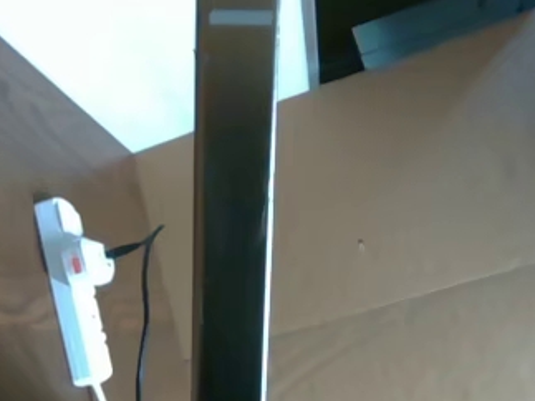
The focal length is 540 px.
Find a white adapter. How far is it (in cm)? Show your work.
Pixel: (80, 267)
Edges: (65, 200), (105, 380)
Apparent size = √((105 - 65)² + (380 - 200)²) = 184 px
True size ≈ 20.3 cm
Depth = focal length · true size / apparent size = 540 · 20.3 / 184 = 59.6 cm
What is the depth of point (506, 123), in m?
0.880
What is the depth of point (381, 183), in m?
0.922
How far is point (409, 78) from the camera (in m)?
0.920
